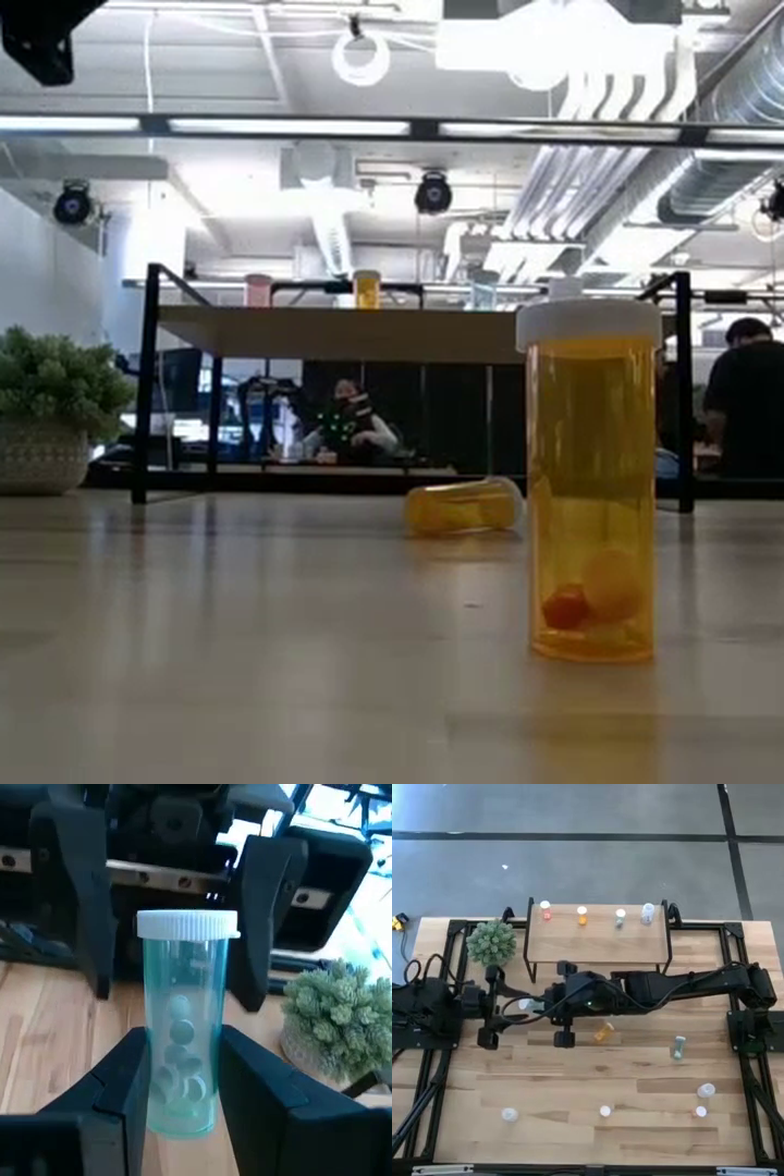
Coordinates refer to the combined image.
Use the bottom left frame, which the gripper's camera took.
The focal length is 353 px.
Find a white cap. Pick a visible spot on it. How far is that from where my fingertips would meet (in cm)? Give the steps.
Where the fingertips would meet: pixel (184, 1040), depth ~ 10.9 cm
White cap: pixel (188, 924), depth ~ 8.9 cm
Ahead = object depth - fingertip depth = 8.9 - 10.9 = -2.0 cm
Right of the fingertips ~ -0.1 cm
Down from the fingertips ~ -3.3 cm
Distance = sqrt(ahead**2 + right**2 + down**2) = sqrt((-2.0)**2 + (-0.1)**2 + (-3.3)**2) = 3.9 cm
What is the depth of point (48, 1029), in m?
0.43
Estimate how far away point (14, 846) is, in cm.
14.1
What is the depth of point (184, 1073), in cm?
9.7
